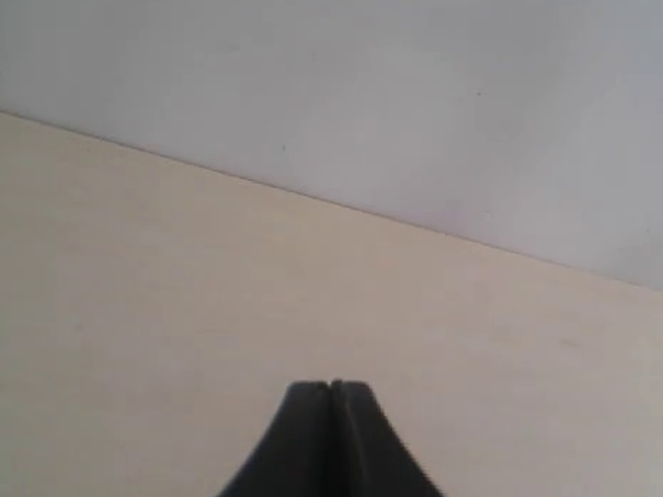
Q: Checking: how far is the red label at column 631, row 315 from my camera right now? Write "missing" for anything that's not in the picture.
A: missing
Q: whether the tabletop at column 90, row 338 is farther from the viewer than the surface at column 365, row 235
Reply YES or NO. Write "missing" for anything that's not in the picture.
A: NO
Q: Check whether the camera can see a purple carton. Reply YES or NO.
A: NO
